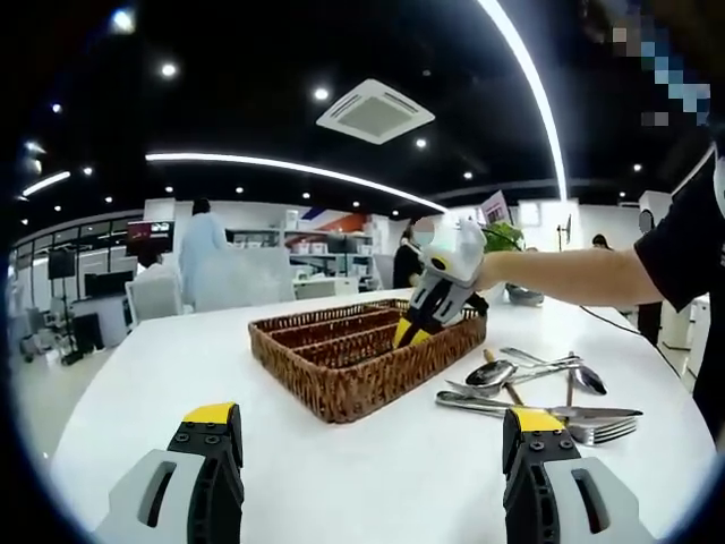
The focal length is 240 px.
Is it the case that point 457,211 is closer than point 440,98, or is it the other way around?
point 440,98

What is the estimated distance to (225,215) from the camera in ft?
12.131

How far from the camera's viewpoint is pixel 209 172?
9.506 feet

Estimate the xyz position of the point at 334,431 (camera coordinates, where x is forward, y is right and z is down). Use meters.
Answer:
(0.174, -0.034, 0.112)

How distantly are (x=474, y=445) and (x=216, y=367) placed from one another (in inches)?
13.10

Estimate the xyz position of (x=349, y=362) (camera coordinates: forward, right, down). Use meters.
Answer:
(0.288, -0.033, 0.082)

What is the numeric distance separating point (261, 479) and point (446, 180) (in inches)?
188.37

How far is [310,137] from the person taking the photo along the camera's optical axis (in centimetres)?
252.1

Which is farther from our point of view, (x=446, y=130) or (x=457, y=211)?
(x=457, y=211)

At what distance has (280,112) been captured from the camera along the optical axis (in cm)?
190.4

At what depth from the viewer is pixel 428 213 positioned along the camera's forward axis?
213.42 inches

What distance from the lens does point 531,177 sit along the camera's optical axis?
3.306 meters

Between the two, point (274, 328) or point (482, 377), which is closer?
point (482, 377)

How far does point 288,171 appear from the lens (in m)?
3.520

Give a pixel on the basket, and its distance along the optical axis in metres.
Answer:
(340,397), 0.183 metres

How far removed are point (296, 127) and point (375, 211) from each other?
334.3 cm

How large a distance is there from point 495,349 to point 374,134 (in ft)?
8.815

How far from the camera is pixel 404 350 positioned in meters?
0.229
